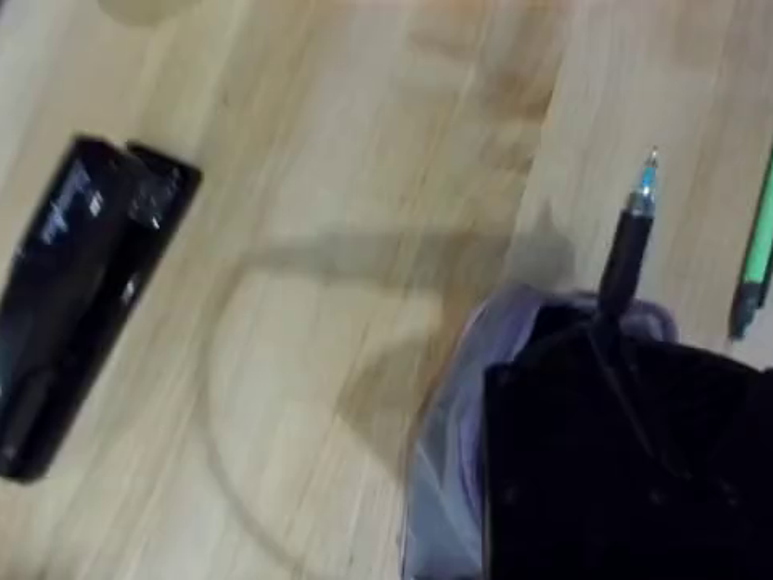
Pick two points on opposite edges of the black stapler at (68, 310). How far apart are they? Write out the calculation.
Physical span ≈ 6.1 cm
Edges: (8, 280), (119, 336)
Span in the image = sqrt((119 - 8)^2 + (336 - 280)^2) = 124 px
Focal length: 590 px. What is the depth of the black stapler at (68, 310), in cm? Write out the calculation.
Distance = focal length * physical span / span in the image = 590 * 6.1 / 124 = 29.0 cm
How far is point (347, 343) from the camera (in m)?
0.32
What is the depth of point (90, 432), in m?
0.31
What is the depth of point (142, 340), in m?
0.31
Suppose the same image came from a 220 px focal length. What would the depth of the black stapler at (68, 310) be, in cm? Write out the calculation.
Distance = focal length * physical span / span in the image = 220 * 6.1 / 124 = 10.8 cm
